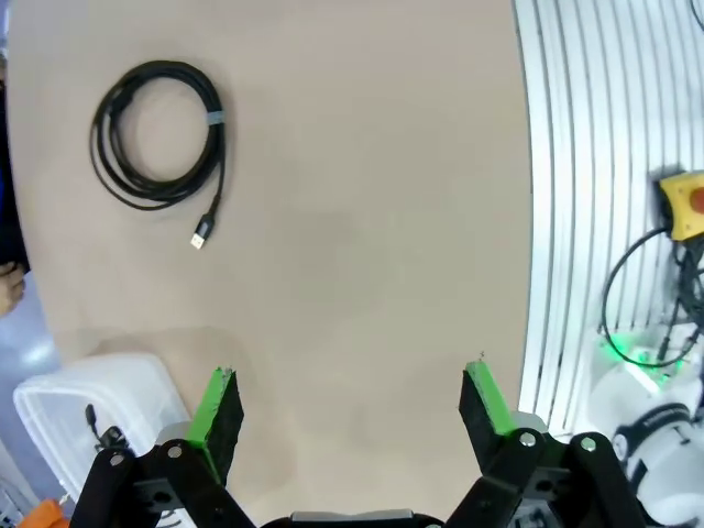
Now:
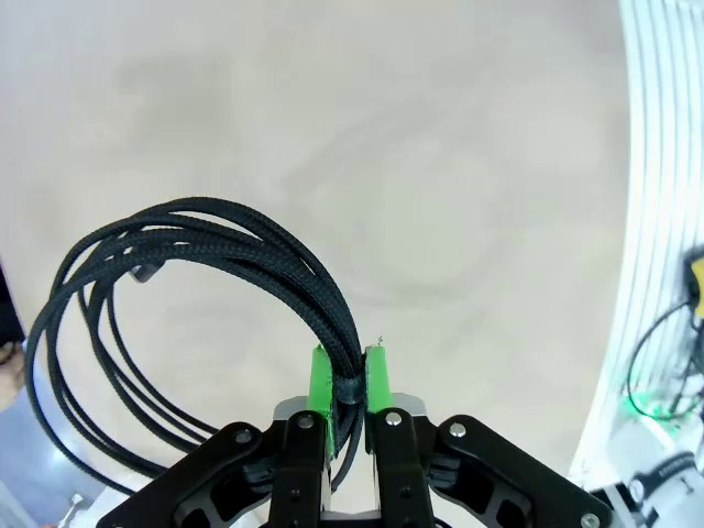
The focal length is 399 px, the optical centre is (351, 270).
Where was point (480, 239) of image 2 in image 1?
[364, 92]
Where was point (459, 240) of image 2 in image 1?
[344, 93]
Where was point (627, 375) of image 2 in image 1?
[602, 312]
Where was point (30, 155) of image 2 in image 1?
[41, 69]
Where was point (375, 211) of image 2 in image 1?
[273, 74]
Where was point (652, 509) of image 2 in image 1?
[640, 463]
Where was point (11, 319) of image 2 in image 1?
[17, 239]
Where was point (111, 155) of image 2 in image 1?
[95, 59]
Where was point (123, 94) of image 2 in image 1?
[108, 15]
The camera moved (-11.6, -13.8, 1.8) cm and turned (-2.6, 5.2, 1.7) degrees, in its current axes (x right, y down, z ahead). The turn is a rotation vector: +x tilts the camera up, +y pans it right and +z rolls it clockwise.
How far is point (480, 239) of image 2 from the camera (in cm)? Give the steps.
Same point in image 1: (364, 92)
Lens distortion: too large to triangulate
Depth by eye ≈ 28.2 cm
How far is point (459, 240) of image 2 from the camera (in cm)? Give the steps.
Same point in image 1: (344, 93)
Lens distortion: too large to triangulate
Depth by eye ≈ 28.2 cm
